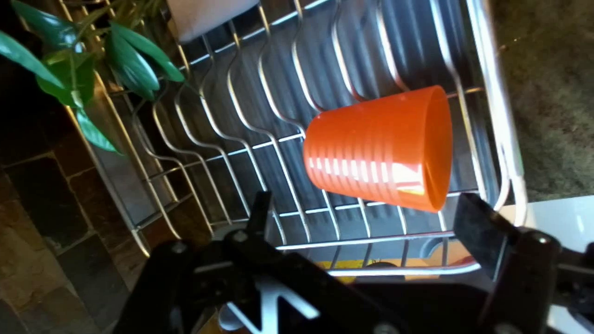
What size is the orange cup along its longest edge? 3.7 inches
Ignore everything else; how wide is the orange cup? 2.5 inches
